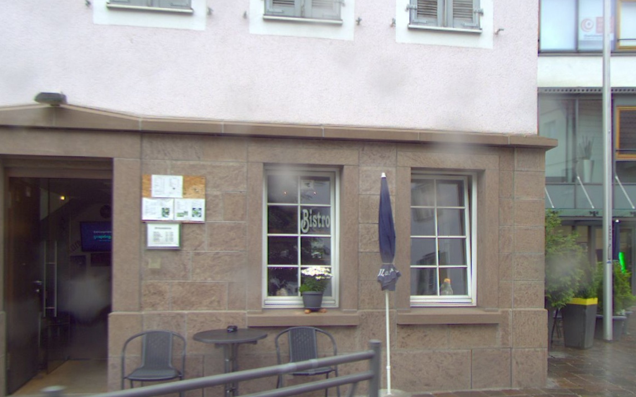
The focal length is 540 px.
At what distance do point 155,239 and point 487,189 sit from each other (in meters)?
3.52

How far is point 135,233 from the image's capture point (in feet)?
17.3

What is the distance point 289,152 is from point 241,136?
20.2 inches

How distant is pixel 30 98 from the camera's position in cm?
520

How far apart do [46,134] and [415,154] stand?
366cm

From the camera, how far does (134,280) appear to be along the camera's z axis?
5.21 m

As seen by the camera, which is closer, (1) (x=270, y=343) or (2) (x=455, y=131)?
(1) (x=270, y=343)

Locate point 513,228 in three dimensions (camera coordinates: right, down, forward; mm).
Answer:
(2111, 315, 5959)

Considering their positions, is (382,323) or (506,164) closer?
(382,323)

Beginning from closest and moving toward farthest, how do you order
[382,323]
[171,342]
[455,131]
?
[171,342]
[382,323]
[455,131]

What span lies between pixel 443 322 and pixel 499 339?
651mm

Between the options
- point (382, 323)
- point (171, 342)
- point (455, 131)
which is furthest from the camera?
point (455, 131)

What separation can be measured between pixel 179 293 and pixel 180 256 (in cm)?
35

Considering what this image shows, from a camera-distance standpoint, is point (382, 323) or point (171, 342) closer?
point (171, 342)

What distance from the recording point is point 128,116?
5.34 metres

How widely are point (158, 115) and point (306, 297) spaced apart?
2.29 m

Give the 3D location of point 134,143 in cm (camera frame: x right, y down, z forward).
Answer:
(-178, -51, 531)

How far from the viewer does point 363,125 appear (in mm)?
5791

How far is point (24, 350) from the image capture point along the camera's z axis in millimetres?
5757

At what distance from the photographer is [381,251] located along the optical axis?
5367 mm

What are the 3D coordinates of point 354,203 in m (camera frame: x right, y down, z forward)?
(0.38, 0.05, 5.66)

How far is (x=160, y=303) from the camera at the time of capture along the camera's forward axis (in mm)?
5237

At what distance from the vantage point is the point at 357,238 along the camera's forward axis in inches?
222
